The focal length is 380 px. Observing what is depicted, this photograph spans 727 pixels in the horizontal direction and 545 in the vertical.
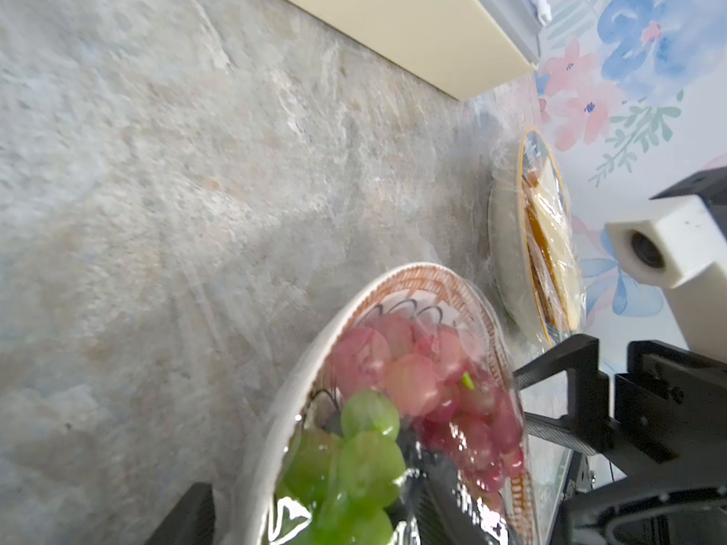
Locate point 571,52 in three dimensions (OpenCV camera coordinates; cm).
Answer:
(30.7, -30.9, 61.8)

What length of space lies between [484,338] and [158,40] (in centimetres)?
16.9

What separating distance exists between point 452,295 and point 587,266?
0.591 m

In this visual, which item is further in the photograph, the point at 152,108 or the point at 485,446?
the point at 485,446

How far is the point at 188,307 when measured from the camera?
0.358ft

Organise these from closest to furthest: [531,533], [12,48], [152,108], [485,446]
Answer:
[12,48] → [152,108] → [485,446] → [531,533]

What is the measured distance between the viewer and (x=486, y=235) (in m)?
0.337

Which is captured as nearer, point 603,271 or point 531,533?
point 531,533

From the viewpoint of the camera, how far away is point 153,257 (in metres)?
0.102

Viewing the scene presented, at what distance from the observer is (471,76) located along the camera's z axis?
0.283m

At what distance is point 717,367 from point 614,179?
0.517 metres

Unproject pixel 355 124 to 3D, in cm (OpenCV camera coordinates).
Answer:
(-0.6, -7.1, 19.6)

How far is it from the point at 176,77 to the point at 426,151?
178 mm

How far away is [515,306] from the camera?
32.0 cm

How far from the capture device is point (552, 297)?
323 millimetres

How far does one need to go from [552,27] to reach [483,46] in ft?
1.592

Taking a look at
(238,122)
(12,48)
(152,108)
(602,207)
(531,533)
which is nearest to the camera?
(12,48)

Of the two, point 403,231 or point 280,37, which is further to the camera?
point 403,231

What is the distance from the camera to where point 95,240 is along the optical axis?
91mm

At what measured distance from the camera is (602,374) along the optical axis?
0.247 m

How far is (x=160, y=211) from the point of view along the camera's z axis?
0.348 feet

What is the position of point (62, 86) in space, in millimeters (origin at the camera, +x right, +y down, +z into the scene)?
(-78, -45, 89)

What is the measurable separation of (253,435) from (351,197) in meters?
0.111
